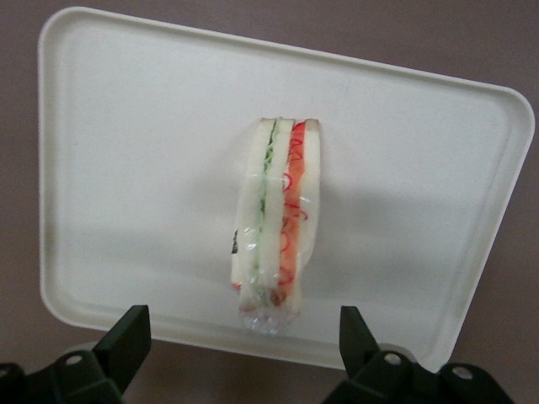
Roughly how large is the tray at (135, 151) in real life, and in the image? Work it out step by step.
Actual size ≈ 38.6 cm
Edge pixels: (39, 159), (491, 244)
Size in the image = √((491 − 39)² + (244 − 159)²) = 460 px
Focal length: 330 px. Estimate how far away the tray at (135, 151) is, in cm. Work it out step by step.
Depth = focal length × actual size / size in the image = 330 × 38.6 / 460 = 27.7 cm
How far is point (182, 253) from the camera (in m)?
0.29
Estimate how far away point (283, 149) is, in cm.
21.4
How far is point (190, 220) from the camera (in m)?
0.28
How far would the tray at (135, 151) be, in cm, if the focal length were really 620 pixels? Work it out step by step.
Depth = focal length × actual size / size in the image = 620 × 38.6 / 460 = 52.0 cm
